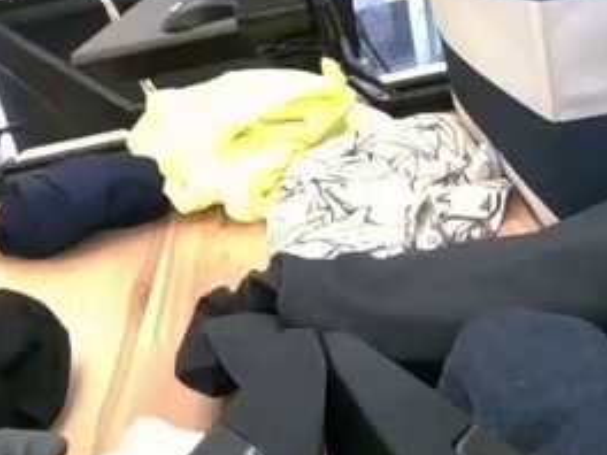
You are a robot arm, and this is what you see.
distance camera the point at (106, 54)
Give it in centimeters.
Roughly 115.3 cm
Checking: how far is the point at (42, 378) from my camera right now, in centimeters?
Roughly 39.6 cm
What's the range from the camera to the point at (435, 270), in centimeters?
Roughly 34.3 cm
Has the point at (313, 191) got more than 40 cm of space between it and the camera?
Yes
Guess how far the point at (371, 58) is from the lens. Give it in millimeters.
Roughly 912 mm
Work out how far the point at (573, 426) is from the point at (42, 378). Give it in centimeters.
Roughly 28.3 cm
